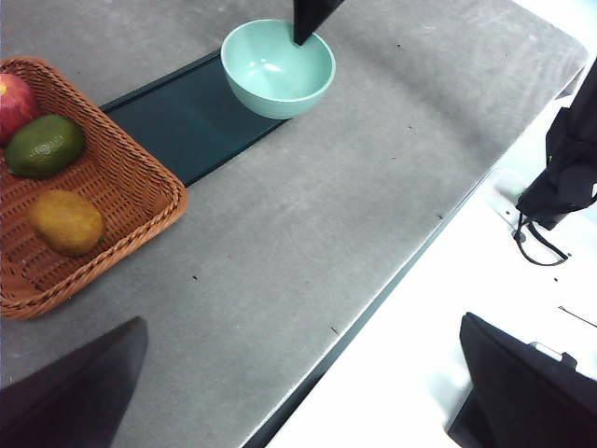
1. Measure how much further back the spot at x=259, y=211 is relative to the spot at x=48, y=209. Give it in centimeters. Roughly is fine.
11 centimeters.
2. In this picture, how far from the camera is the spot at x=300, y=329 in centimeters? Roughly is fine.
44 centimeters.
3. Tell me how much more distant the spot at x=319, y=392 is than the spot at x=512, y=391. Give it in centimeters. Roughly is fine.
31 centimeters.
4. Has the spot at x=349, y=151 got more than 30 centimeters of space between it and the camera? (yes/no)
Yes.
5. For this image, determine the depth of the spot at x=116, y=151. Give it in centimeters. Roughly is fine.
46 centimeters.
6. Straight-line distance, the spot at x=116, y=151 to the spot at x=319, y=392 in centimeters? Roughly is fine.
33 centimeters.
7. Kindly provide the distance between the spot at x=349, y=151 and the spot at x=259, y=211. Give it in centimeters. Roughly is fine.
16 centimeters.
